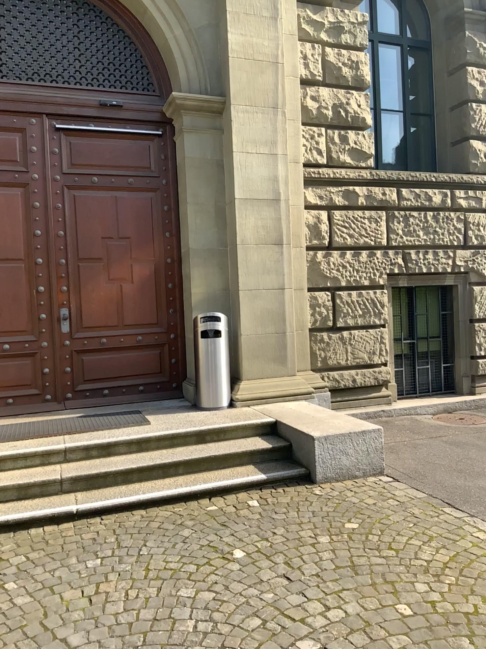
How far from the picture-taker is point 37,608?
281cm

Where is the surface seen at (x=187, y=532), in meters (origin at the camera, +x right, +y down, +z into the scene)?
(-0.37, 1.44, 3.63)

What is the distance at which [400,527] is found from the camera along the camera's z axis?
11.7 ft

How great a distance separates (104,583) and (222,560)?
690 millimetres

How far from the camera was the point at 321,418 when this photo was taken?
4973mm

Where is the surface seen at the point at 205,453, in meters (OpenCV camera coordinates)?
(-0.33, 1.21, 4.80)

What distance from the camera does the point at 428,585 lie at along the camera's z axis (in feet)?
9.34

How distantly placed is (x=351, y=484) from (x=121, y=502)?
187cm

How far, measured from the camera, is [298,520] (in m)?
3.77

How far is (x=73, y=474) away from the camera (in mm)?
4418

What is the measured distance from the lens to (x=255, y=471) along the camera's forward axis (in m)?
4.59

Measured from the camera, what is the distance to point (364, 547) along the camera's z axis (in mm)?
3311

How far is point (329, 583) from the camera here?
115 inches

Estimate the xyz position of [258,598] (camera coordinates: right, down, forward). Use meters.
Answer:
(0.08, 1.46, 2.82)

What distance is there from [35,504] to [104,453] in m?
0.82
